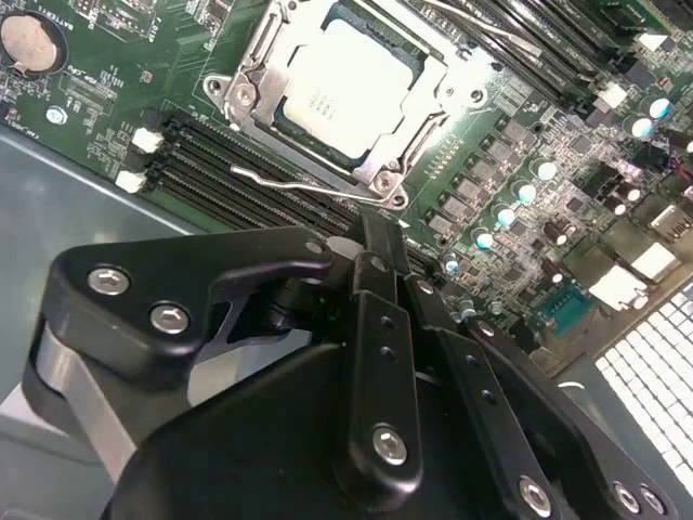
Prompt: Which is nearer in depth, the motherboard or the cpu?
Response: cpu

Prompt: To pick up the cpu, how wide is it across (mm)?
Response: 48

